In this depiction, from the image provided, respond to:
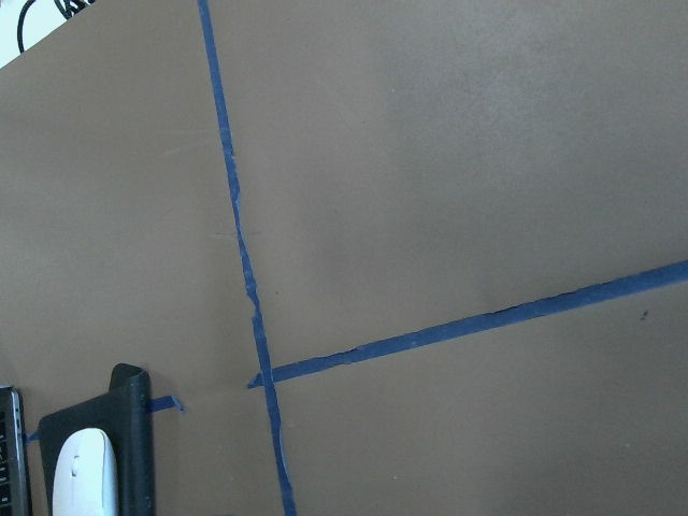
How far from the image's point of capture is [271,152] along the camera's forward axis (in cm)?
38.7

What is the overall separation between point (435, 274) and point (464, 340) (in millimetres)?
45

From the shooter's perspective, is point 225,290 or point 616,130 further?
point 225,290

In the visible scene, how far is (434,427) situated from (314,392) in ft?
0.28

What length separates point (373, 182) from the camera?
34.8 cm

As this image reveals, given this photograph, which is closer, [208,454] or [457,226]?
[457,226]

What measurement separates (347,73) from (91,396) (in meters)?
0.35

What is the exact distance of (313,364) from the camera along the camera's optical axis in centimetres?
34.8

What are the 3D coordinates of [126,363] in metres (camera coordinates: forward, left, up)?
(0.421, 0.186, -0.091)

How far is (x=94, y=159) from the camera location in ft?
1.55

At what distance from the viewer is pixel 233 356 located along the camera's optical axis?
37.8 cm

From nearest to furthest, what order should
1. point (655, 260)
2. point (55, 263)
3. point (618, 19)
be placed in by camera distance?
point (655, 260), point (618, 19), point (55, 263)

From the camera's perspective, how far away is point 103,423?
1.358ft

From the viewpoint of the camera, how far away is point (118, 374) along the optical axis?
0.42 m

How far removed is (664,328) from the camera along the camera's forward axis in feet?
0.87

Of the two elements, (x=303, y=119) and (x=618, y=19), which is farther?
(x=303, y=119)

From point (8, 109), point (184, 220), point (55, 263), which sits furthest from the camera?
point (8, 109)

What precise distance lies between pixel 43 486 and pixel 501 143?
480mm

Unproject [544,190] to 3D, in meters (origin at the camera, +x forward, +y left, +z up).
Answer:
(0.300, -0.120, 0.040)

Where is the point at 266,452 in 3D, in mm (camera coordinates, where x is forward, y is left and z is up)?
(355, 57, -140)

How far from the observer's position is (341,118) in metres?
0.37

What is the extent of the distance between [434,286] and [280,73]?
0.21 m

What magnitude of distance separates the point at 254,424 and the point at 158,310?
130mm
